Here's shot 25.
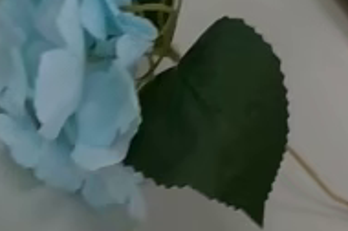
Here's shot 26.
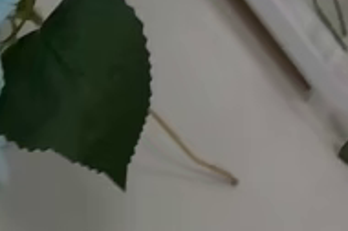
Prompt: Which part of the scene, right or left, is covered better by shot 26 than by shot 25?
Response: Right.

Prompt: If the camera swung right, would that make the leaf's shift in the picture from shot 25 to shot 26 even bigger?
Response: Yes.

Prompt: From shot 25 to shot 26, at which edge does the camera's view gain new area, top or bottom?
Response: Bottom.

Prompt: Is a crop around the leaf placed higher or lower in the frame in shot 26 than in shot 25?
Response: Higher.

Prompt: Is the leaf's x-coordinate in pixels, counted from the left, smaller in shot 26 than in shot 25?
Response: Yes.

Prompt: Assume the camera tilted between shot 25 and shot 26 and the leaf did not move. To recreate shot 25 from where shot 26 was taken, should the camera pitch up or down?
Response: Up.

